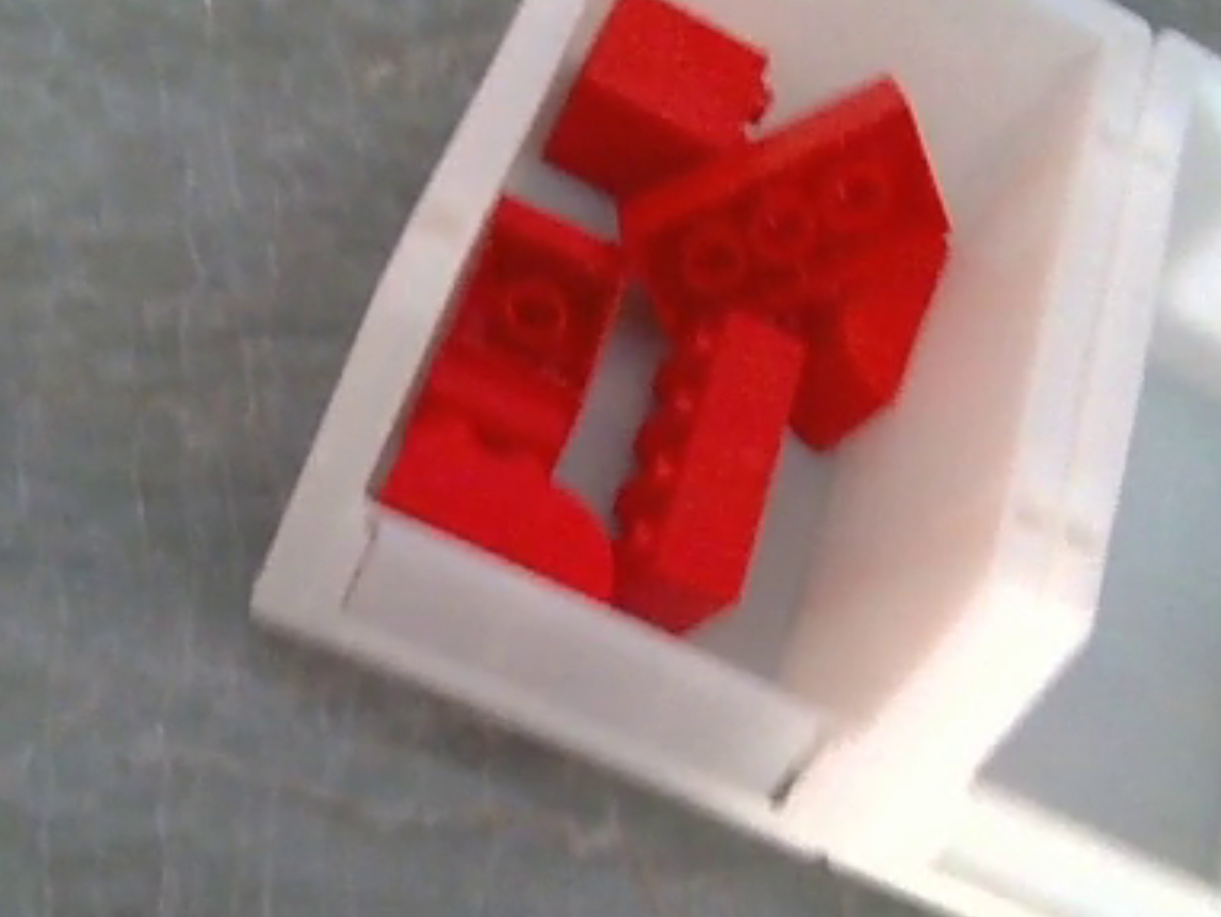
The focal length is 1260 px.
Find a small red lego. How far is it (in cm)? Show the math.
Location: (672, 87)
Opposite edges: (620, 195), (706, 24)
Size in pixels = sqrt((706 - 620)^2 + (195 - 24)^2) = 191 px
Physical size ≈ 4.2 cm
Depth = focal length * physical size / size in pixels = 1260 * 4.2 / 191 = 27.7 cm
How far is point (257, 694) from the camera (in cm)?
24.9
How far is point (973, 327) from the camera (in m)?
0.258
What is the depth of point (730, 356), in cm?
26.1
